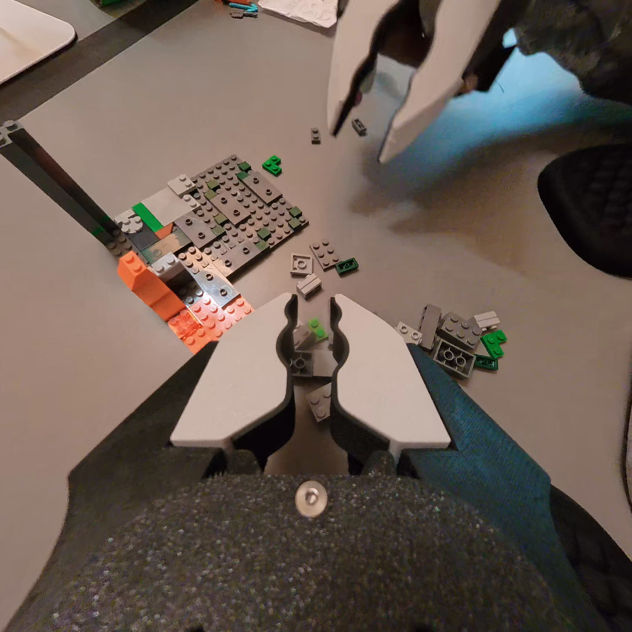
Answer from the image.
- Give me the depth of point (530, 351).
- I'd say 18.5 centimetres.
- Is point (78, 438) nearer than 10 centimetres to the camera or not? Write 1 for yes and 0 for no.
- 0
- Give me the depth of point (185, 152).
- 23.5 centimetres or so.
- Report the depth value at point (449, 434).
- Looks like 6.5 centimetres.
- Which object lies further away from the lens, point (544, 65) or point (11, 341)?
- Point (544, 65) is further.
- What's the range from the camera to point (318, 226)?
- Approximately 21.4 centimetres.
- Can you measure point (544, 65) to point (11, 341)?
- Looks like 57.7 centimetres.
